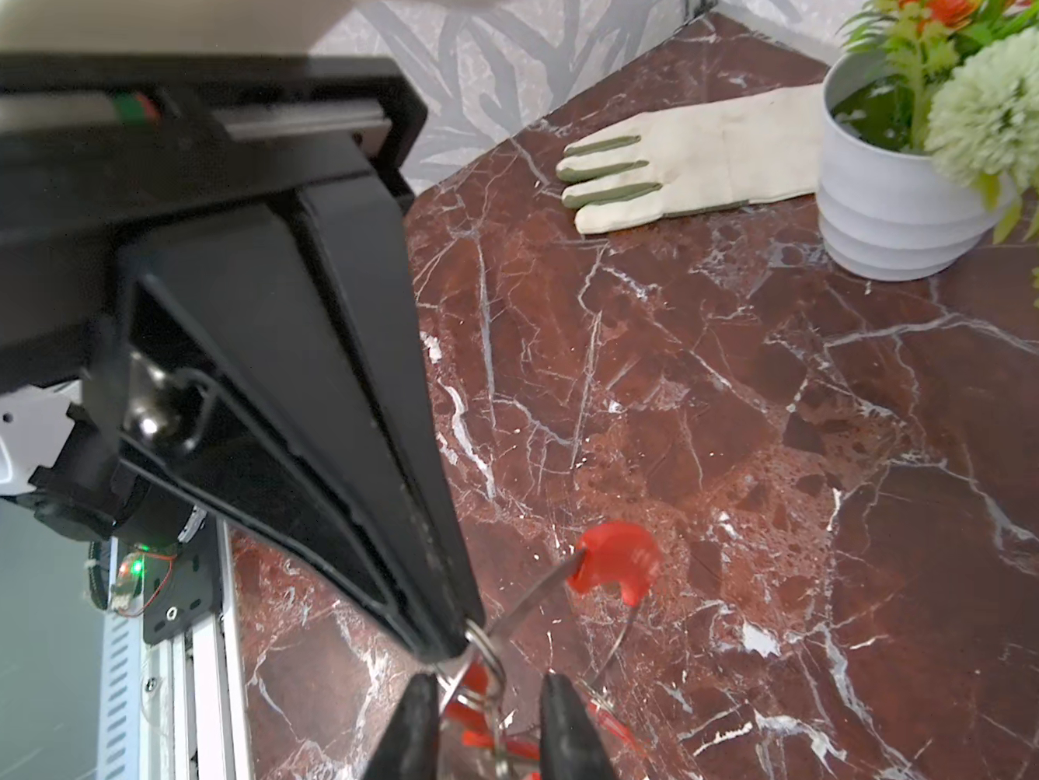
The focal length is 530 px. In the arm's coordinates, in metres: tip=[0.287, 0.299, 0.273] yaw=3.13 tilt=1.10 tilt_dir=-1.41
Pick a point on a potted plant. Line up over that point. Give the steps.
Potted plant: at (970, 96)
Spot straight below the gripper: (485, 701)
Gap right in the image ≈ 0.218 m
Gap up in the image ≈ 0.240 m
Image right, in the arm's axes = (cos(yaw), sin(yaw)) = (cos(3.13), sin(3.13)) = (-1.000, 0.012)
Image up, in the arm's axes = (-sin(yaw), cos(yaw)) = (-0.012, -1.000)
Move = gap right · image right + gap up · image up = 0.218 · (-1.000, 0.012) + 0.240 · (-0.012, -1.000) = (-0.221, -0.237) m
Goal = tip + move = (0.287, 0.299) + (-0.221, -0.237) = (0.066, 0.062) m
Length of the move = √((-0.221)² + (-0.237)²) = 0.324 m
Lined up already (within 0.02 m)? 0.324 ≥ 0.02, so no
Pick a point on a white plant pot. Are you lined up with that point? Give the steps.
White plant pot: at (897, 220)
Spot straight below the gripper: (485, 701)
Gap right in the image ≈ 0.222 m
Gap up in the image ≈ 0.262 m
Image right, in the arm's axes = (cos(yaw), sin(yaw)) = (cos(3.13), sin(3.13)) = (-1.000, 0.012)
Image up, in the arm's axes = (-sin(yaw), cos(yaw)) = (-0.012, -1.000)
Move = gap right · image right + gap up · image up = 0.222 · (-1.000, 0.012) + 0.262 · (-0.012, -1.000) = (-0.225, -0.259) m
Goal = tip + move = (0.287, 0.299) + (-0.225, -0.259) = (0.062, 0.040) m
Length of the move = √((-0.225)² + (-0.259)²) = 0.343 m
Lined up (within 0.02 m)? 0.343 ≥ 0.02, so no
